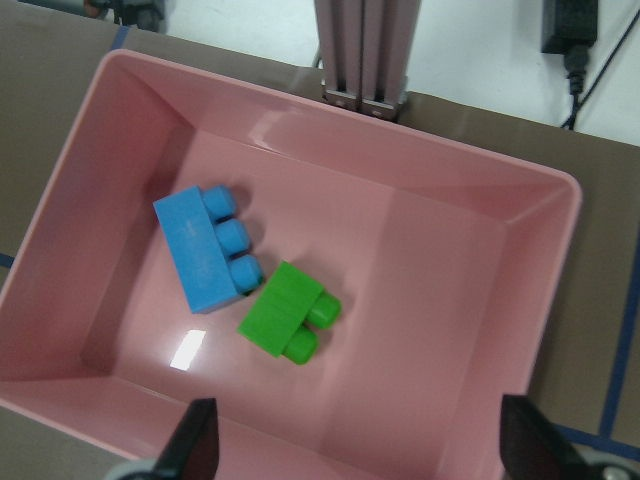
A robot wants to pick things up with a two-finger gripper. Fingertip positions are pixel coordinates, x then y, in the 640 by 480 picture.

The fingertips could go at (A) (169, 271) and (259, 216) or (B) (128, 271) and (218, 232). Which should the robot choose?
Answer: A

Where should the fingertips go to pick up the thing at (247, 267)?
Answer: [[164, 255], [268, 236]]

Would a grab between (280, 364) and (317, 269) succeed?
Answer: Yes

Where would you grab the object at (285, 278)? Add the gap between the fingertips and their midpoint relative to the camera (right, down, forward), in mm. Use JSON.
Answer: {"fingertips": [[279, 260], [311, 368]], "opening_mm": 89, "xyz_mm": [-22, 58, 371]}

